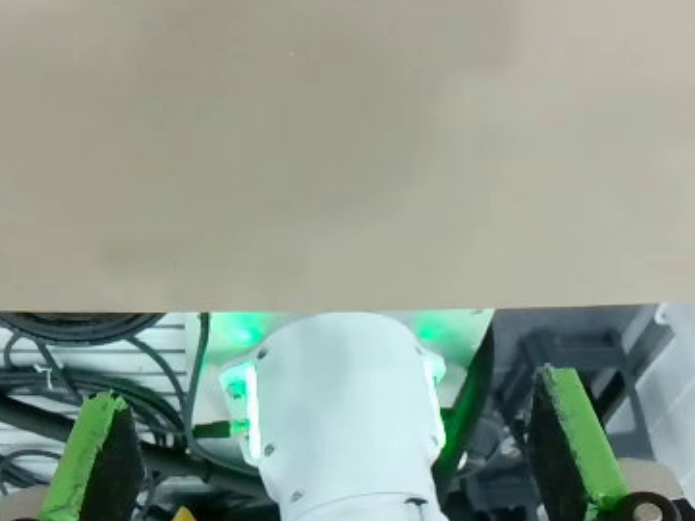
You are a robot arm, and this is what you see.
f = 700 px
Prompt: How much distance separates the camera from pixel x=603, y=469?
Response: 0.10 m

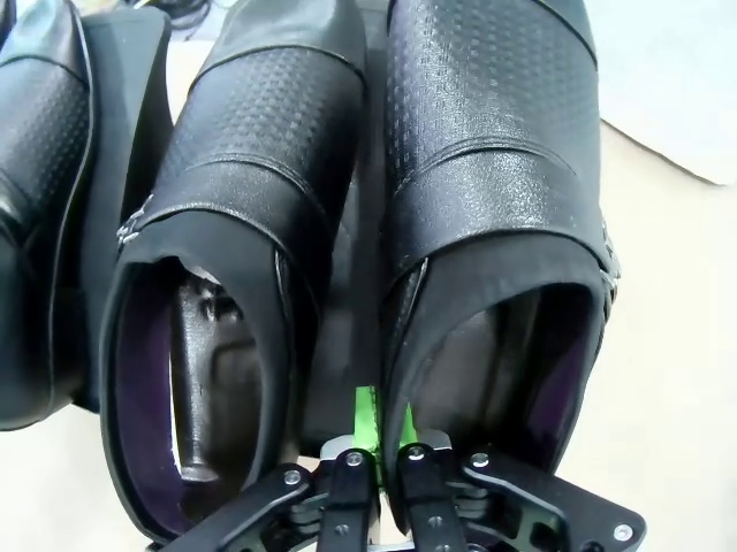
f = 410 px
Prompt: How much distance separates the camera from pixel x=107, y=265?
Response: 0.19 m

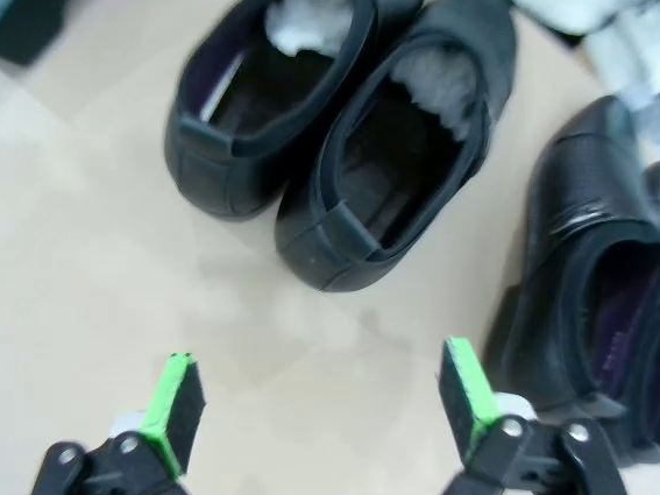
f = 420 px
Prompt: How much distance separates the camera from pixel x=446, y=280?
Response: 0.26 m

